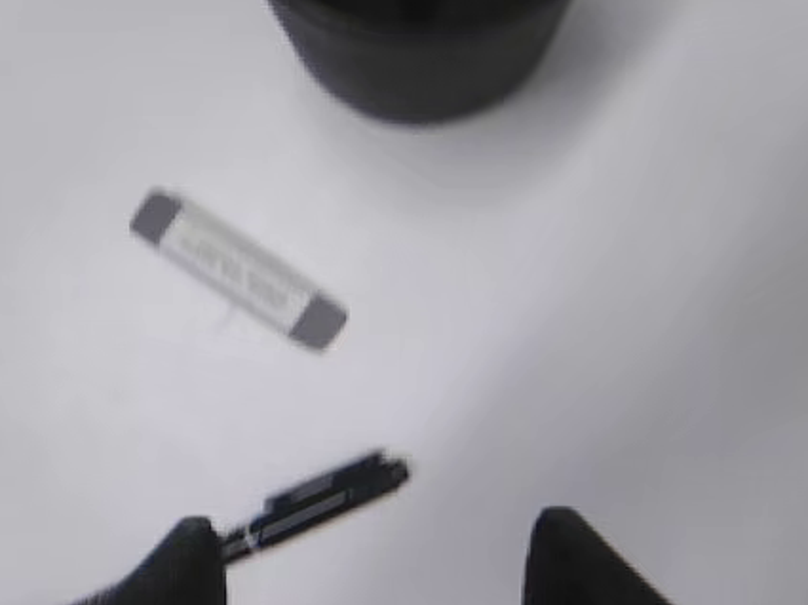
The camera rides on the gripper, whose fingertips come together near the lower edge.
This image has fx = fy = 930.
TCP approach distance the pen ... 5 in
